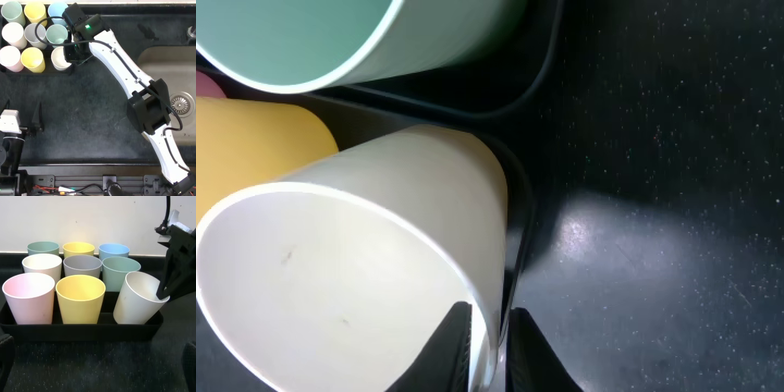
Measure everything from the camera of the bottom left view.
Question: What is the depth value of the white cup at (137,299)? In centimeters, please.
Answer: It's about 25.5 centimeters away.

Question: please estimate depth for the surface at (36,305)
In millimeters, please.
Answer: Depth: 243 millimeters.

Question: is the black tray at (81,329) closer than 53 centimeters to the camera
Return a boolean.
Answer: true

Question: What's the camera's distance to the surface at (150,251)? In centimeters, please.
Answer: Estimated at 50.6 centimeters.

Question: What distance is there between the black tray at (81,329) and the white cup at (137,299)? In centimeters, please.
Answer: About 9.4 centimeters.

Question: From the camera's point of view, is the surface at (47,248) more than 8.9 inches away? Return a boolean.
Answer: true

